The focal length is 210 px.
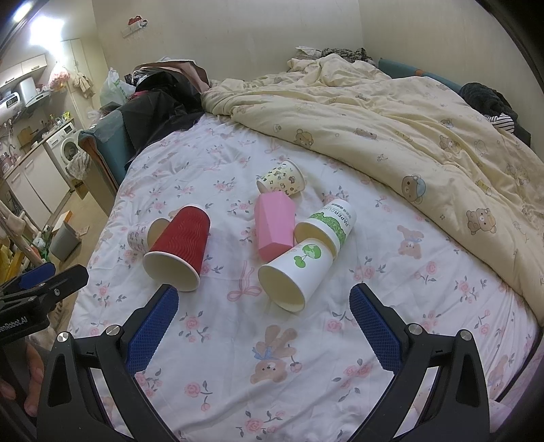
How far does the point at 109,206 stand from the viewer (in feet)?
2.747

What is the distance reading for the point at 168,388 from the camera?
0.184 metres

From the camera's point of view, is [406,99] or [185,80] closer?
[406,99]

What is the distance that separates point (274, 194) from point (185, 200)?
21.7cm

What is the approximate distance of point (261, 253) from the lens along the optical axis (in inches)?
11.35

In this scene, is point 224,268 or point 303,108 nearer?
point 224,268

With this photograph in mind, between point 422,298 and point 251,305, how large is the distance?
23.8 cm

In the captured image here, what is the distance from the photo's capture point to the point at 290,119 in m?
0.499

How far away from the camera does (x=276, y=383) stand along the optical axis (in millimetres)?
184

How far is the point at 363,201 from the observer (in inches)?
13.60

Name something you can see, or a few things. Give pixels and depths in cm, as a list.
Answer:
- floral bed sheet (211, 326): 25.1 cm
- pink cup (273, 224): 29.1 cm
- leopard-print cup (283, 178): 36.5 cm

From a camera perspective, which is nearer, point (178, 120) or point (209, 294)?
point (209, 294)

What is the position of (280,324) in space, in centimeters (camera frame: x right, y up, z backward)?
(2.1, -12.2, -23.9)

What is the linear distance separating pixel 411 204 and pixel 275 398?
0.378 metres

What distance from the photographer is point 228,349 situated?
22.5 cm

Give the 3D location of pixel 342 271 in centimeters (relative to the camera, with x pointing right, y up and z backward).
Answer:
(11.2, -6.4, -27.8)

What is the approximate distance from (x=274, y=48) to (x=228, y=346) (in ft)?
5.624

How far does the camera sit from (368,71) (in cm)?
80.3
